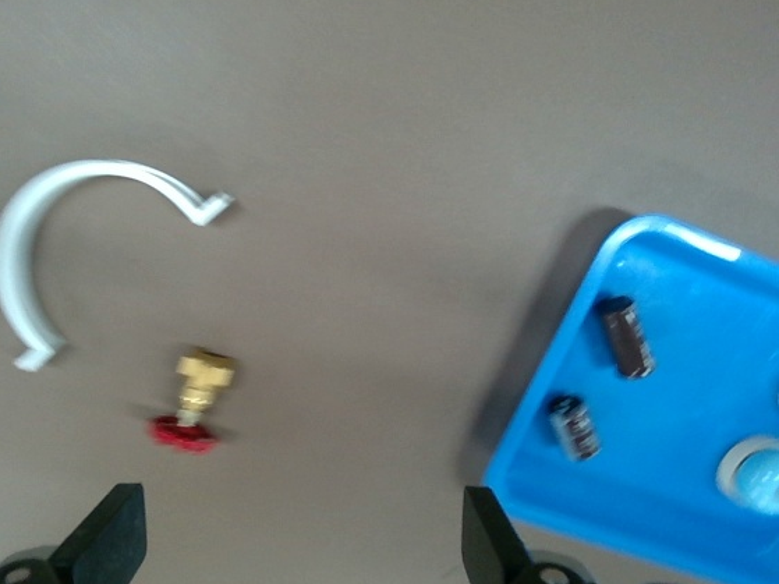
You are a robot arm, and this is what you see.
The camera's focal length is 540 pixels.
Query: fingers to the red handle how far
Reply in plain English. Don't guess: give 'n/a' if it isn't shown.
Result: The straight-line distance between the gripper tips and the red handle is 258 mm.
Query: Is there a white C-shaped clip in view? Return a boolean.
Result: true
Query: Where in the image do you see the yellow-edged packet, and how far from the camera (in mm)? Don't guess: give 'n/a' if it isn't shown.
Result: n/a
